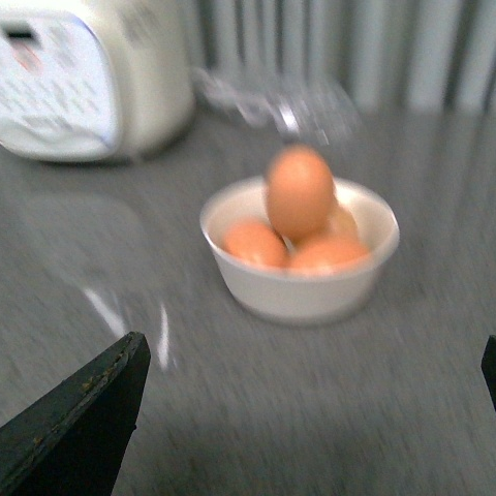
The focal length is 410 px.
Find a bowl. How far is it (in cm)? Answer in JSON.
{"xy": [280, 297], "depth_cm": 22.4}
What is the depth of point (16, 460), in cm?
6.0
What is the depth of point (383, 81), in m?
0.65
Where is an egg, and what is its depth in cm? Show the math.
Pixel: (301, 200)
Edge pixels: (265, 197), (334, 188)
Apparent size = √((334 - 265)² + (197 - 188)²) = 70 px
True size ≈ 4.0 cm
Depth = focal length × true size / apparent size = 410 × 4.0 / 70 = 23.4 cm
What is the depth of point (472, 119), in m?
0.61
